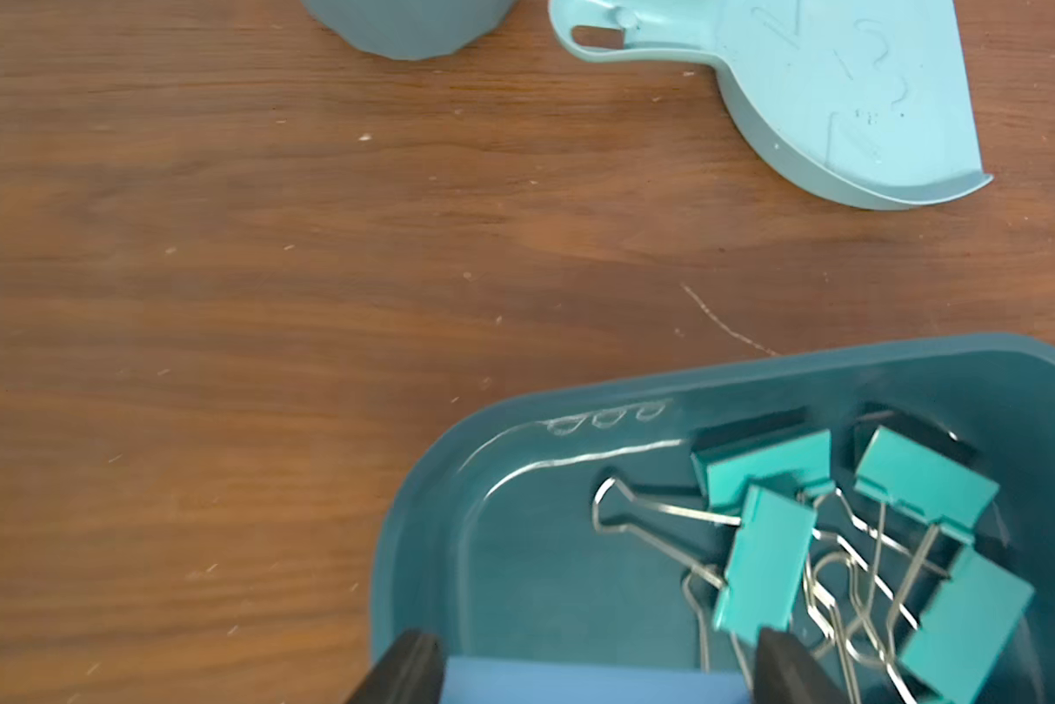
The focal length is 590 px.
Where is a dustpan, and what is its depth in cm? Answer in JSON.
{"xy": [824, 30], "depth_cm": 28.3}
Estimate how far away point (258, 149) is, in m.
0.256
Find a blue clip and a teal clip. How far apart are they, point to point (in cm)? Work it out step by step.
Blue clip: pixel (904, 472), depth ≈ 23.1 cm
Teal clip: pixel (777, 523), depth ≈ 21.6 cm
Gap in the image plane ≈ 5.7 cm
Depth gap = 23.1 - 21.6 = 1.5 cm
Distance = sqrt(gap in the image plane^2 + depth gap^2) = sqrt(5.7^2 + 1.5^2) = 5.9 cm
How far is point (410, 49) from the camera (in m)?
0.262
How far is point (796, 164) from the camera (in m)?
0.256
